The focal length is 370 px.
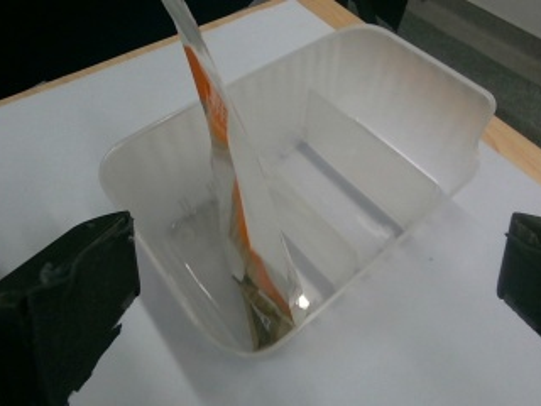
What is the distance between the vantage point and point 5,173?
1.068 feet

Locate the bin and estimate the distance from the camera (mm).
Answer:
(435, 85), 263 mm

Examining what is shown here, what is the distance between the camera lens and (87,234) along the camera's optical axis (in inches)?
2.95

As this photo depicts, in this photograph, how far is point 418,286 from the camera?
0.26 meters

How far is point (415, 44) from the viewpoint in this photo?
147.5 centimetres

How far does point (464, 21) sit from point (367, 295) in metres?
1.73

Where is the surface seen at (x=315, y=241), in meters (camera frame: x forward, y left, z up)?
(0.285, -0.035, -0.030)

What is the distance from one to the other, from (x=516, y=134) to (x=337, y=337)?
0.29 metres

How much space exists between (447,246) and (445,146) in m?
0.08

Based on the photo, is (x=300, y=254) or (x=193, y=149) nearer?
(x=193, y=149)

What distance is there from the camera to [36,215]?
0.30m

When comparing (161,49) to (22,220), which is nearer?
(22,220)

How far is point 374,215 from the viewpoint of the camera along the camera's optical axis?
295 millimetres

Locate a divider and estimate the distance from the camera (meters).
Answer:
(359, 161), 0.290 meters

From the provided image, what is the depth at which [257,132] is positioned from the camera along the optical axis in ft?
0.95

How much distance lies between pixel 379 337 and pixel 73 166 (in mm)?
288

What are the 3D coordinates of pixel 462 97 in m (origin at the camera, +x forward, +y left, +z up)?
(0.251, -0.134, 0.074)

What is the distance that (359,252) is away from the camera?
0.914 ft

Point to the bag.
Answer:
[244, 212]

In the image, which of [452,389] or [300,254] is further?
[300,254]
